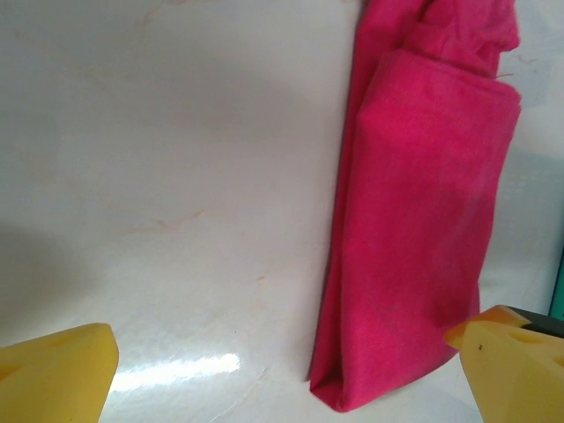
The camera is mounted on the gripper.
How far does the hand need to go straight ahead to be even with the pink cloth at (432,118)?
1: 1.0 cm
2: 10.8 cm
3: 4.9 cm
4: 2.2 cm
2
The gripper needs to line up with the pink cloth; what side-to-side move does that take?
1: 7.3 cm to the left
2: 7.3 cm to the right
2
